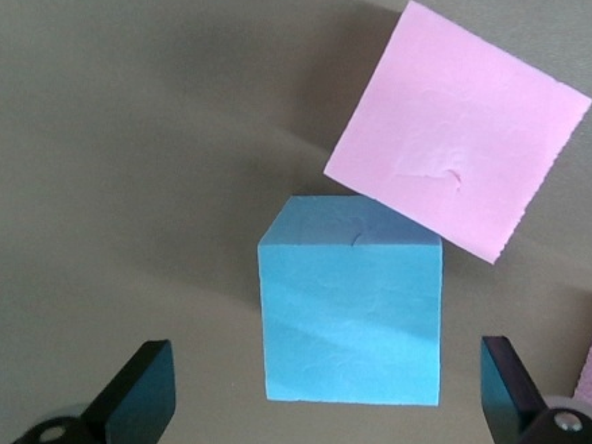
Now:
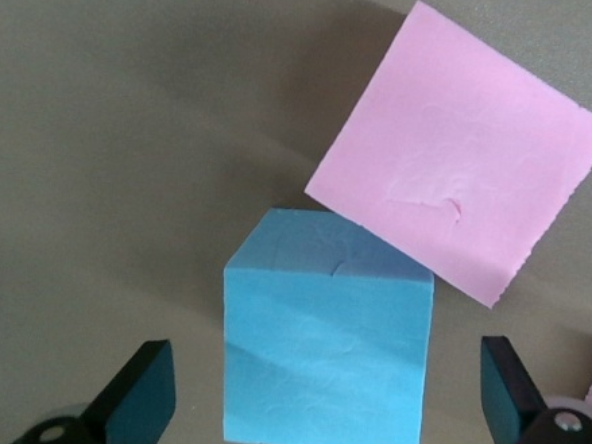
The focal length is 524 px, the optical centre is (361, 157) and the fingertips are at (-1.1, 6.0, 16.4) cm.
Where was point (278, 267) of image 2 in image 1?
[304, 242]
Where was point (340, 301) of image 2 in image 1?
[361, 267]
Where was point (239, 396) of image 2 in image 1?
[278, 358]
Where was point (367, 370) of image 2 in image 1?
[389, 327]
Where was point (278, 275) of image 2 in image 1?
[305, 249]
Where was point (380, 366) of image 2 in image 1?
[400, 322]
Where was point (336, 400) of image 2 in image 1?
[363, 356]
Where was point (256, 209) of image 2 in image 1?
[279, 197]
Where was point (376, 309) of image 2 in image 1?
[393, 272]
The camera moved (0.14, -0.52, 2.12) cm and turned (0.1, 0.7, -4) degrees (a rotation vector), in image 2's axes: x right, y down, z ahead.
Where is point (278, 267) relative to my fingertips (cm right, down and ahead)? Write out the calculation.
In image 1: (304, 242)
Lens distortion: small
With the camera's turn undone = (304, 242) rotated by (-0.1, -0.7, 4) degrees = (292, 239)
Parallax in y = 239 - 267 = -28 px
Pixels from centre = 239 - 157 = 82 px
Depth = (focal length · move down - pixels from centre · move ahead) / parallax = (524 · (-0.52) - 82 · 2.12) / (-28) = (-272.48 - 173.84) / (-28) = -446.32 / (-28) = 15.9 cm
Right of the camera = (x - centre x) · depth / focal length = (278 - 361) · 15.9 / 524 = -2.5 cm
Down from the camera = (y - centre y) · depth / focal length = (267 - 157) · 15.9 / 524 = 3.3 cm
Offset = (right, down, depth) - fingertips = (-2.5, 3.3, 15.9) - (-1.1, 6.0, 16.4) = (-1.4, -2.7, -0.5) cm
Between the fingers? no
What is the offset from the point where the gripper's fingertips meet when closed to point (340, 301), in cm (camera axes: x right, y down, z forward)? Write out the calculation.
In image 1: (361, 267)
Lens distortion: small
With the camera's turn undone = (361, 267) rotated by (-0.1, -0.7, 4) degrees = (347, 267)
Parallax in y = 267 - 301 = -34 px
Pixels from centre = 267 - 157 = 110 px
Depth = (focal length · move down - pixels from centre · move ahead) / parallax = (524 · (-0.52) - 110 · 2.12) / (-34) = (-272.48 - 233.2) / (-34) = -505.68 / (-34) = 14.9 cm
Right of the camera = (x - centre x) · depth / focal length = (340 - 361) · 14.9 / 524 = -0.6 cm
Down from the camera = (y - centre y) · depth / focal length = (301 - 157) · 14.9 / 524 = 4.1 cm
Offset = (right, down, depth) - fingertips = (-0.6, 4.1, 14.9) - (-1.1, 6.0, 16.4) = (0.5, -1.9, -1.5) cm
Between the fingers? no
